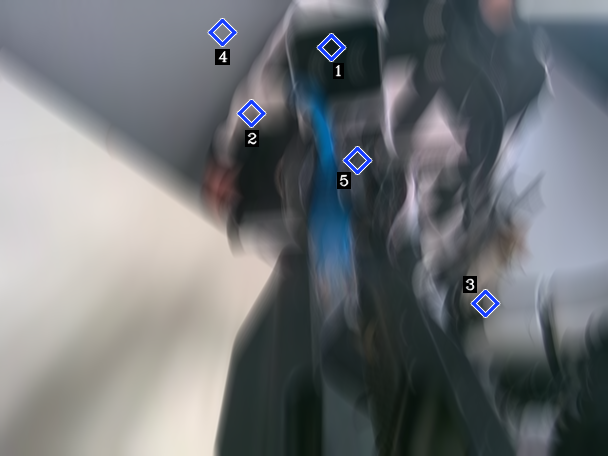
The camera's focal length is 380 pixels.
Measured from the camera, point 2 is 80.6 cm away.
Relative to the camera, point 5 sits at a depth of 11.9 cm.
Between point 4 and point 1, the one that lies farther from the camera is point 4.
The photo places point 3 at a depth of 32.0 cm.
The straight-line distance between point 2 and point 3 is 63.9 cm.
